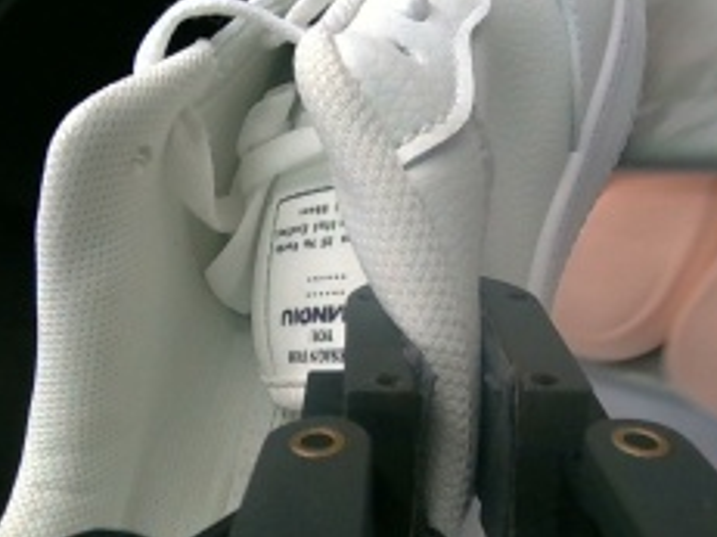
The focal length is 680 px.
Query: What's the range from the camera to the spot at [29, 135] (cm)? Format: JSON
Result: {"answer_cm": 111.3}
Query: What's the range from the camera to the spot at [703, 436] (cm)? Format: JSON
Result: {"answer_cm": 32.2}
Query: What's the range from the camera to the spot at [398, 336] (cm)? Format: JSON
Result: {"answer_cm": 9.1}
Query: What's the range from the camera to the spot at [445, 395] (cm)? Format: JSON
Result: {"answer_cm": 8.8}
